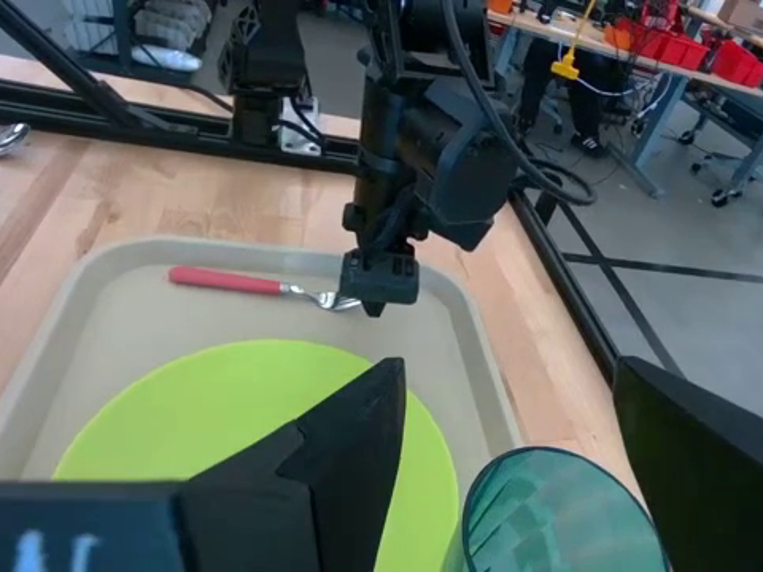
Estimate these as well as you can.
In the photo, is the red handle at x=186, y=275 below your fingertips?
No.
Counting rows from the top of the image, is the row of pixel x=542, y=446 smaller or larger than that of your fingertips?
Larger.
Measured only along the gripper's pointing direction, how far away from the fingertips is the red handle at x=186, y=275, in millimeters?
335mm.
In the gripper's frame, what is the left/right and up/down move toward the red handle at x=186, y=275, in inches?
Left: 10.0in; down: 3.7in.
